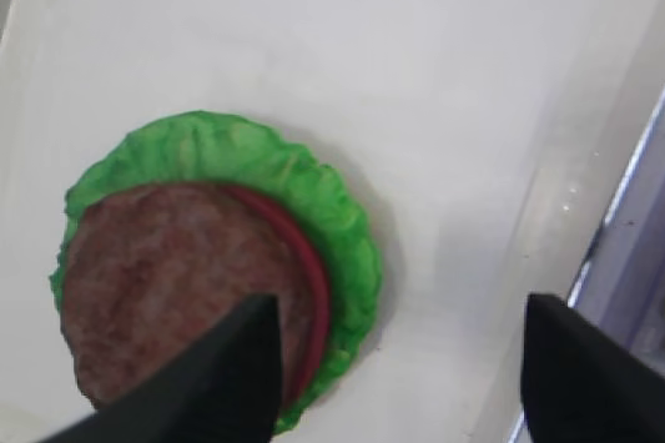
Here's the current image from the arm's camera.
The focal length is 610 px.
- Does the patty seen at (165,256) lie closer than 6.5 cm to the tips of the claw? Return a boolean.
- false
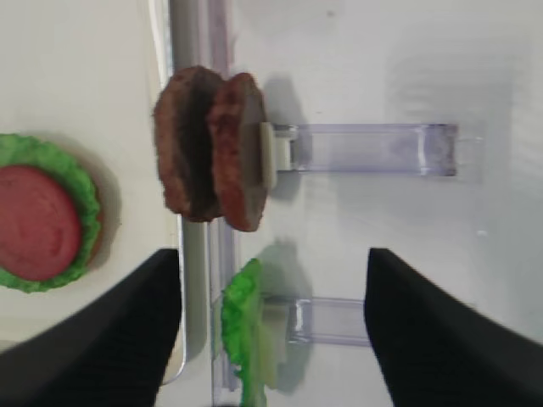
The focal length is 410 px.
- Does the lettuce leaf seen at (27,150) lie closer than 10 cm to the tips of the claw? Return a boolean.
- false
